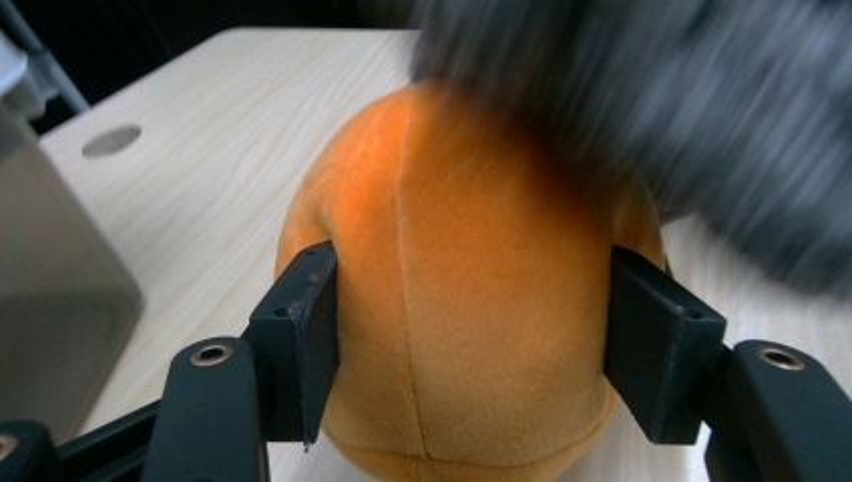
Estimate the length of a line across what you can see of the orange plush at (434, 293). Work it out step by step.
Real span ≈ 7.9 cm
Opposite edges: (286, 221), (602, 374)
Span in the image = sqrt((602 - 286)^2 + (374 - 221)^2) = 351 px
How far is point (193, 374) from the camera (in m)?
0.061
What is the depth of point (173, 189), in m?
0.313
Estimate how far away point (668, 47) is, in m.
0.070
